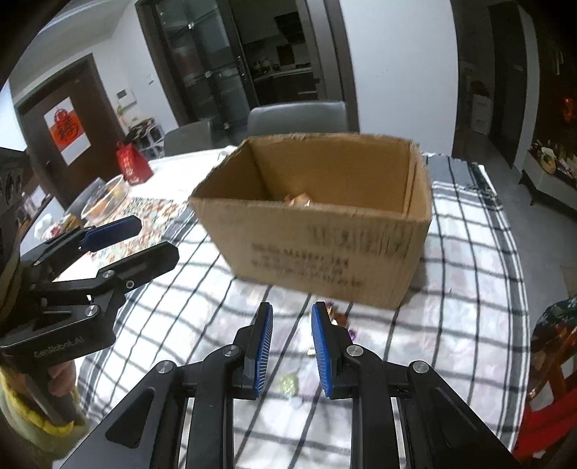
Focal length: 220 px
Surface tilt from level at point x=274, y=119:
58 deg
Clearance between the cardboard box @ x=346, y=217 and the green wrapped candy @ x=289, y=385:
9.7 centimetres
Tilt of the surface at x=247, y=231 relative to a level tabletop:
89 deg
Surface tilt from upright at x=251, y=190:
2 deg
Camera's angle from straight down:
46 deg
